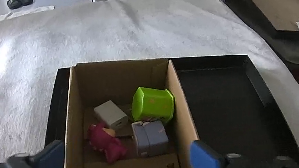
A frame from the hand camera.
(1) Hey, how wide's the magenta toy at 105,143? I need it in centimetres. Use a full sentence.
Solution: The true width of the magenta toy at 105,143 is 3.0 centimetres.
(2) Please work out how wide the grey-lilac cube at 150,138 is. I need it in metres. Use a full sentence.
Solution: The breadth of the grey-lilac cube at 150,138 is about 0.044 metres.
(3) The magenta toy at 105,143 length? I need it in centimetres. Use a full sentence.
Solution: The physical length of the magenta toy at 105,143 comes to roughly 6.4 centimetres.
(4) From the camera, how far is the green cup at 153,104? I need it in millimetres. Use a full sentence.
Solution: The range from the camera to the green cup at 153,104 is 308 millimetres.
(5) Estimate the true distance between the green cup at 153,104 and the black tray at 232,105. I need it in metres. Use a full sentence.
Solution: The black tray at 232,105 lies at a distance from the green cup at 153,104 of about 0.179 metres.
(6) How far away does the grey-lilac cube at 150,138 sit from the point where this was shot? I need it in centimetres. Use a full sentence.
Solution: The estimated depth of the grey-lilac cube at 150,138 from the camera is 30.0 centimetres.
